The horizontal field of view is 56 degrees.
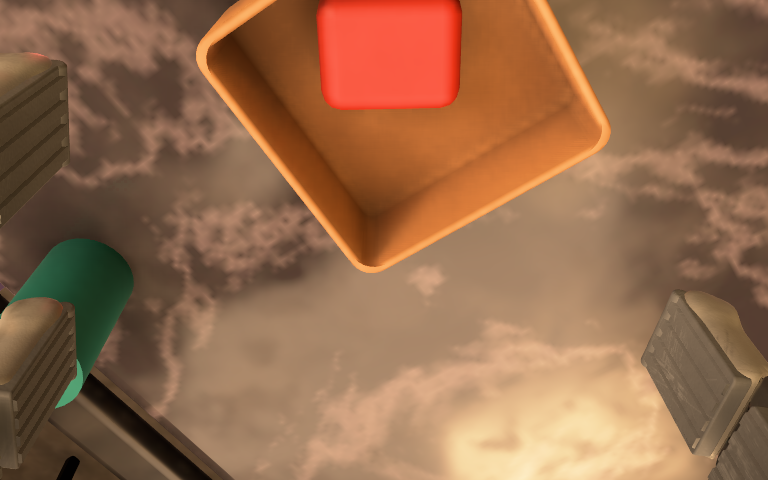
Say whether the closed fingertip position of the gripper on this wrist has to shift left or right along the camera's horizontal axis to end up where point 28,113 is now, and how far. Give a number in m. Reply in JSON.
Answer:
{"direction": "left", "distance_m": 0.056}

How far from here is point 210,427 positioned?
42.8 cm

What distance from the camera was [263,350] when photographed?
400mm

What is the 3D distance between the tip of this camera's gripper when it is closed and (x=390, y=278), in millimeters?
223

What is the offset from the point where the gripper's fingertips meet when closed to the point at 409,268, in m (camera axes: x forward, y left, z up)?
(0.220, -0.015, -0.006)

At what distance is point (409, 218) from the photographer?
32.6cm

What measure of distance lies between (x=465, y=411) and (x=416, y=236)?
15.8 cm

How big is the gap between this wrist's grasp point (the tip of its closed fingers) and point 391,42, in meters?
0.14

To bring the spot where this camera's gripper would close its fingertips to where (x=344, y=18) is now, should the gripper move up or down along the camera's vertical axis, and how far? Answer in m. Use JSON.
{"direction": "up", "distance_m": 0.091}

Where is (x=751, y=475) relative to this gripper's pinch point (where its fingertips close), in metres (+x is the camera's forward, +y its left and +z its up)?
(-0.033, -0.064, -0.031)

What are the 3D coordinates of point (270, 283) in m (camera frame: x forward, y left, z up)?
(0.378, 0.060, -0.023)

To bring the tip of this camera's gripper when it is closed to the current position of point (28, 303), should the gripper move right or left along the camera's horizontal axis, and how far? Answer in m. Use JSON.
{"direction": "left", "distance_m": 0.074}

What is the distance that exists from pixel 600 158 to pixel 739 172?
6.9cm

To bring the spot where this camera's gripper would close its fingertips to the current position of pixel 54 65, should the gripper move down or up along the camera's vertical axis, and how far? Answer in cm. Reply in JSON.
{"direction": "up", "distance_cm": 4.0}

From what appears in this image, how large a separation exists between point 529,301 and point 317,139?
14.5 cm

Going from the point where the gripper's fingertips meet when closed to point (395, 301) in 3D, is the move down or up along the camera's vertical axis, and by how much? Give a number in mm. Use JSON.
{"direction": "down", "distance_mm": 24}

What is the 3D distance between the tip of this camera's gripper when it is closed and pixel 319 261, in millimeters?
220

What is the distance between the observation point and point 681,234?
1.199 feet

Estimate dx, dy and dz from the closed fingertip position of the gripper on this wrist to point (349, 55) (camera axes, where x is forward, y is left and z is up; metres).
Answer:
(0.115, 0.011, 0.079)

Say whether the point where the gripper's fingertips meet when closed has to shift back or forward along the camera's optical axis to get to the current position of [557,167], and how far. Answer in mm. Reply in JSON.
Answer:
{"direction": "forward", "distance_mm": 133}
